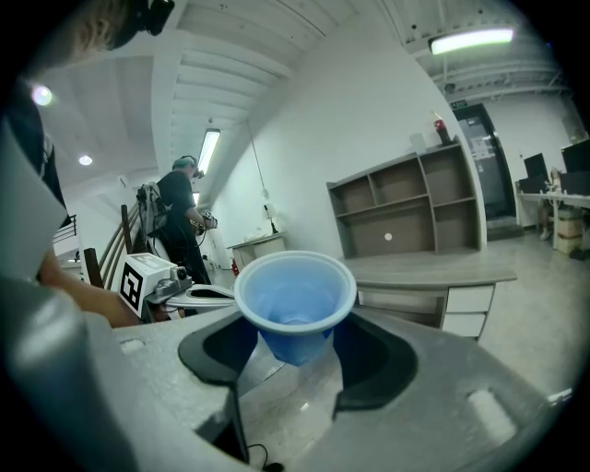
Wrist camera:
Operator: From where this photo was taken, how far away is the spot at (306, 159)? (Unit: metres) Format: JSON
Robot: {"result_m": 1.244}
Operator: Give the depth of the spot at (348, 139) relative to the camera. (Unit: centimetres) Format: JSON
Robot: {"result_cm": 91.6}
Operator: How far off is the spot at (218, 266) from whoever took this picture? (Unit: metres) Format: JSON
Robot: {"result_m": 4.837}
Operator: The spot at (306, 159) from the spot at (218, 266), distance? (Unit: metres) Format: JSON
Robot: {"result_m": 5.072}
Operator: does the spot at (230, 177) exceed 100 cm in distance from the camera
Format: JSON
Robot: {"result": true}
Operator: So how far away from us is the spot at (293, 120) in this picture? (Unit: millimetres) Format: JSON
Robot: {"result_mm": 1215}
